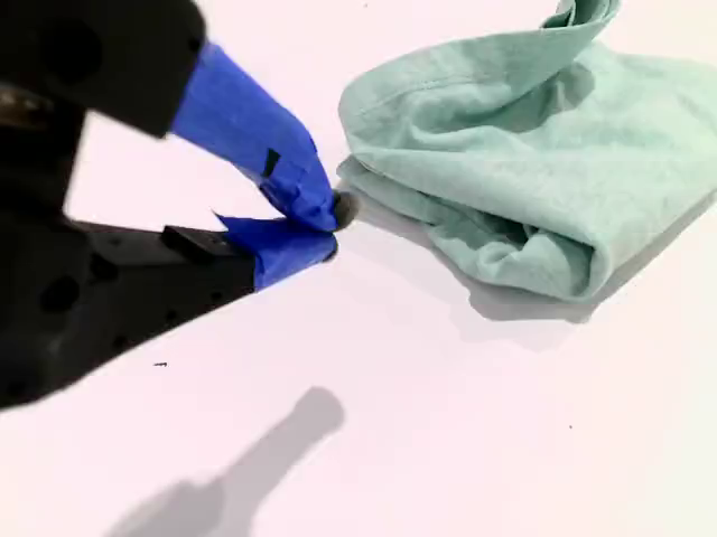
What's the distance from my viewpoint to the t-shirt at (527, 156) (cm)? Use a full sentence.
Relative to the camera, the t-shirt at (527, 156) sits at a depth of 9.2 cm.

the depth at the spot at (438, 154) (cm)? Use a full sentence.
The camera sees the spot at (438, 154) at a depth of 9.5 cm.

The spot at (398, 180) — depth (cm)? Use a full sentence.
In camera coordinates, the spot at (398, 180) has a depth of 10.0 cm.

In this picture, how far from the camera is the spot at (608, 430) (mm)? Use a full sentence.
The range from the camera to the spot at (608, 430) is 74 mm.

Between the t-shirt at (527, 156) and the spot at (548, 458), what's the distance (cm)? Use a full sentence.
The distance of the t-shirt at (527, 156) from the spot at (548, 458) is about 5.9 cm.

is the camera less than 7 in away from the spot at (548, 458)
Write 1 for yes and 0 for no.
1

